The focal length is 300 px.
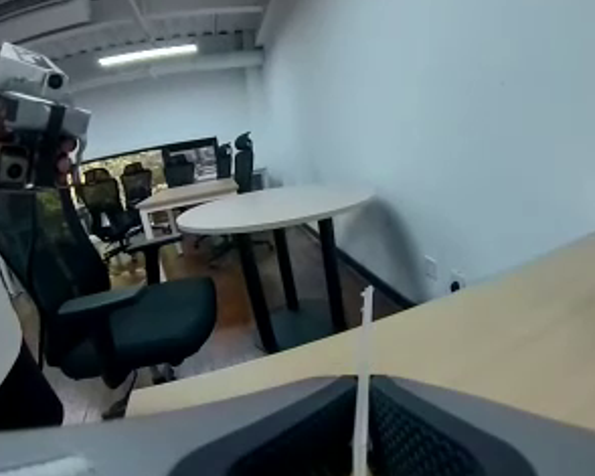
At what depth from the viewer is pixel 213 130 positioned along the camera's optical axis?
516.3 cm

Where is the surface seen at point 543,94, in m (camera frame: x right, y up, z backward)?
(0.651, 0.399, -0.609)

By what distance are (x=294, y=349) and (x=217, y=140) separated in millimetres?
5340

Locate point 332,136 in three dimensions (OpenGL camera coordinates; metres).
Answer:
(0.255, 0.776, -2.257)

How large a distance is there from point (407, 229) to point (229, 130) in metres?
4.497

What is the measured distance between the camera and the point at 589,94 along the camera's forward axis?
479mm

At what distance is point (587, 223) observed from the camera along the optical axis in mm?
569

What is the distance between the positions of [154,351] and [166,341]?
46mm

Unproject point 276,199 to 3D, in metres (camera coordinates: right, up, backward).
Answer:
(-0.111, 0.197, -1.578)

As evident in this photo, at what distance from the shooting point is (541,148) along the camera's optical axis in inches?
26.21

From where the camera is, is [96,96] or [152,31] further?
[96,96]

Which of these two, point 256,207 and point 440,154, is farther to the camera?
point 256,207

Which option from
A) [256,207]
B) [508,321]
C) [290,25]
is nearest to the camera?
[508,321]

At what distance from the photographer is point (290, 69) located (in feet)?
10.020

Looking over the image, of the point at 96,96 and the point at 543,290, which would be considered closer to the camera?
the point at 543,290

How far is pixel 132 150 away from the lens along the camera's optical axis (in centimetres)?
496.5

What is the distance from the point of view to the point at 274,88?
400.4 centimetres

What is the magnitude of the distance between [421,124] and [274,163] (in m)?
3.692

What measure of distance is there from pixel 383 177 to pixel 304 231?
83.32 inches

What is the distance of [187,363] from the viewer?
5.471 feet

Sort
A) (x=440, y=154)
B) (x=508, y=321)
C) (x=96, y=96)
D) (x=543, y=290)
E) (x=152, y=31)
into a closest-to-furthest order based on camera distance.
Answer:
(x=508, y=321)
(x=543, y=290)
(x=440, y=154)
(x=152, y=31)
(x=96, y=96)

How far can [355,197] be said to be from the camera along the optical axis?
1.326m

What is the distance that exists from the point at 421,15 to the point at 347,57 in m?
0.795
